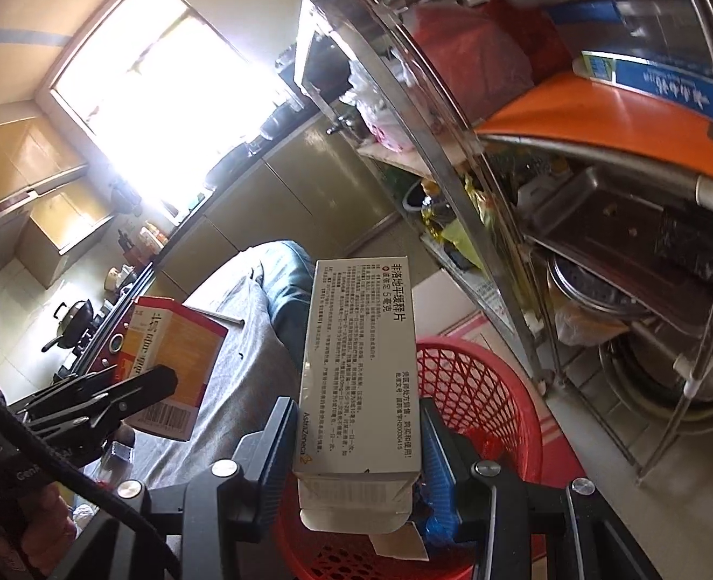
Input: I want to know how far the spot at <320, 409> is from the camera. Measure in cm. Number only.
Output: 11.2
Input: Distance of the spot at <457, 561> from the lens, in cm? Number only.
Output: 19.4
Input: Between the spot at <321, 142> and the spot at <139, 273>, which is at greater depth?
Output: spot at <139, 273>
